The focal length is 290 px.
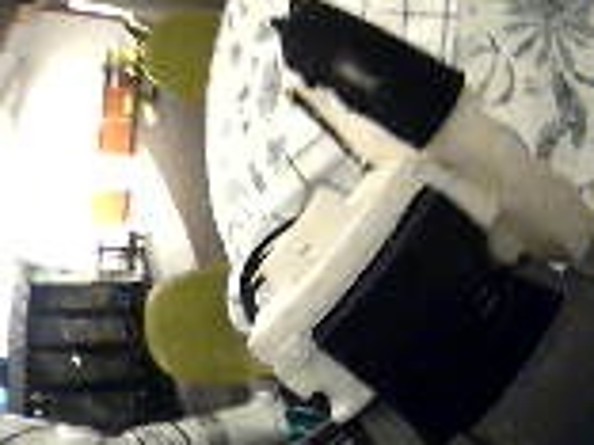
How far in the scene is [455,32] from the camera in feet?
0.838

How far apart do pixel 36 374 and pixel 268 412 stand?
355.3 centimetres

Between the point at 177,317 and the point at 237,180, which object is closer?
the point at 237,180

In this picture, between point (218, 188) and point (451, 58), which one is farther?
point (218, 188)

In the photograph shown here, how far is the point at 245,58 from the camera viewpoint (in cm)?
56.9

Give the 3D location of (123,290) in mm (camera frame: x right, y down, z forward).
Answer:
(-2315, 1045, 3552)

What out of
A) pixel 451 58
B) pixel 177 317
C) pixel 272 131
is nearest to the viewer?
pixel 451 58

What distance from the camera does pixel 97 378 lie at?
2766 millimetres

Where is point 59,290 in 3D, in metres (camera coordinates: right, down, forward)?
(-2.962, 1.041, 2.934)

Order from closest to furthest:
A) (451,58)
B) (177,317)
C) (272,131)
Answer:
(451,58) < (272,131) < (177,317)

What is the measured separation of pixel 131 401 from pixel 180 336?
9.677 ft

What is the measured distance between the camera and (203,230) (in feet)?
8.227

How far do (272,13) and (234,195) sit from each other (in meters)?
0.387

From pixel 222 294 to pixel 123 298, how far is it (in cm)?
323.8

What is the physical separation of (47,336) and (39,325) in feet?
0.574

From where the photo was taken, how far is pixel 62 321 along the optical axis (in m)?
2.843

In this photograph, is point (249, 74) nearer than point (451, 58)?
No

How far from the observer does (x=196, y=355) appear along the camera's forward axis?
1010mm

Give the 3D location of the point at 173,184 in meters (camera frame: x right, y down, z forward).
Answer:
(-1.419, -0.422, 3.149)

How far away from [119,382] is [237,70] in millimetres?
3805

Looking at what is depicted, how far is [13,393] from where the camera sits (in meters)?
1.899

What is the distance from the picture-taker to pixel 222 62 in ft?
2.164

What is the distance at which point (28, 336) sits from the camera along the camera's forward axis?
247.0 centimetres
